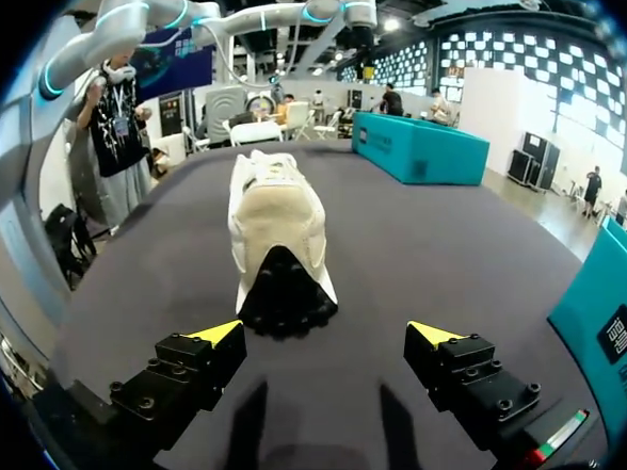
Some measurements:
| the shoe @ (280, 222) depth | 0.14 m |
| range point (451, 110) to the shoe @ (280, 222) | 6.95 m |
| direct distance point (187, 262)–point (378, 334) | 0.24 m |
| depth of point (312, 163) | 0.60 m |
| deeper of point (434, 416) and point (294, 126) | Point (294, 126) |
